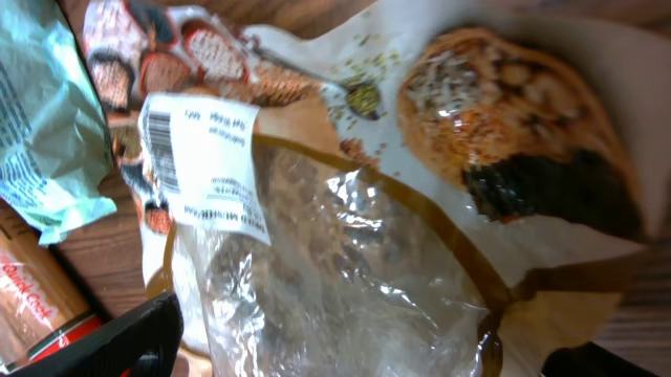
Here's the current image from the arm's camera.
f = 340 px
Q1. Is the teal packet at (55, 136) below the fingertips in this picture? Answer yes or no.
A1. No

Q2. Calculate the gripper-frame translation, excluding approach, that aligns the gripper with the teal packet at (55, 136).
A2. 4.4 inches left; 1.3 inches up

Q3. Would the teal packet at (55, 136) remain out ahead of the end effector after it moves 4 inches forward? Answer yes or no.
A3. No

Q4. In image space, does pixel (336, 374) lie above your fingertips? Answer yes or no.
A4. No

